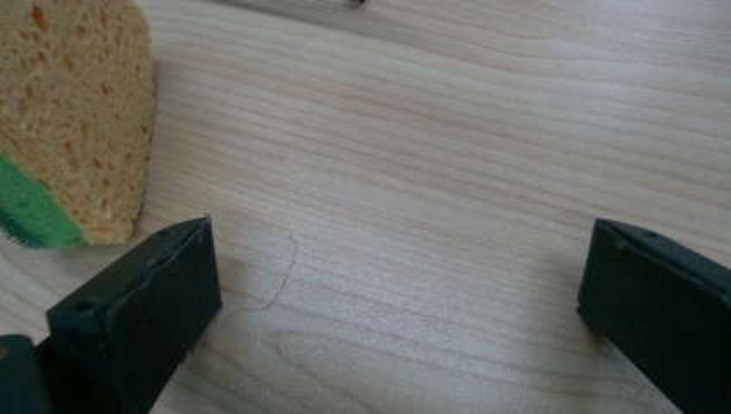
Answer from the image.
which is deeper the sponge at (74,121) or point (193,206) I'd go with point (193,206).
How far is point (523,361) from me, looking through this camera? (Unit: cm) Maybe 8.9 centimeters.
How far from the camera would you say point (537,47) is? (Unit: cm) Approximately 13.6 centimeters.
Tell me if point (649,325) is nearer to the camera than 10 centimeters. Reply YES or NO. YES
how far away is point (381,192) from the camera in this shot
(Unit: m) About 0.110 meters.
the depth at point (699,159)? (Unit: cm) About 11.4 centimeters from the camera.
